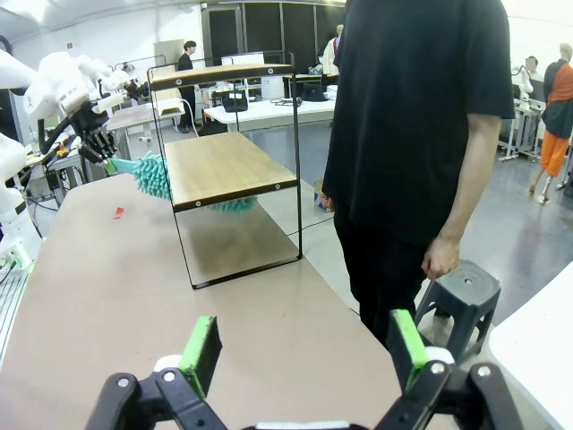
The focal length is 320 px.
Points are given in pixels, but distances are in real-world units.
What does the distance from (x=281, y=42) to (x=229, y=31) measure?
4.244 ft

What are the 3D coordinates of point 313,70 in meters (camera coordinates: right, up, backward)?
(0.642, 3.679, -7.043)

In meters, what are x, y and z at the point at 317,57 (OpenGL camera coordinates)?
(0.754, 4.125, -7.193)

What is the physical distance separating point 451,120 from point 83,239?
2.808ft

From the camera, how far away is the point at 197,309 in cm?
49.7

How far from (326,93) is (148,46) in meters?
4.472

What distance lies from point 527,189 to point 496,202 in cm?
69.3

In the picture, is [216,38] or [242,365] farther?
[216,38]

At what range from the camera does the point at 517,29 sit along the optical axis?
3495mm

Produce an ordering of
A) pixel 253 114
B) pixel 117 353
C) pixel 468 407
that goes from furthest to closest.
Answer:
pixel 253 114
pixel 117 353
pixel 468 407

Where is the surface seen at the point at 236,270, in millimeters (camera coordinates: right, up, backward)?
(-92, -84, -582)

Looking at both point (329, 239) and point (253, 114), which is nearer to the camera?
point (253, 114)

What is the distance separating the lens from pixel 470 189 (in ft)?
1.709

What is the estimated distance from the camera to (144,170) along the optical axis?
0.664 metres

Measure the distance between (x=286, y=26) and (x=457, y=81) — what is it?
24.390ft

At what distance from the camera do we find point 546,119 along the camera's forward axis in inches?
84.10

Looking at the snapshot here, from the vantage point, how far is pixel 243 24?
19.595 ft

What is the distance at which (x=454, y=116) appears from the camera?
0.494 meters

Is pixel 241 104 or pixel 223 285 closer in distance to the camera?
pixel 223 285

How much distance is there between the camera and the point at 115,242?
68.6 centimetres

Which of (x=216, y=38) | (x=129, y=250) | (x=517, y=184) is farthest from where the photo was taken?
(x=216, y=38)

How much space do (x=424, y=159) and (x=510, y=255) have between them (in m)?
1.902

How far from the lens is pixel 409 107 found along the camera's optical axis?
0.524 m
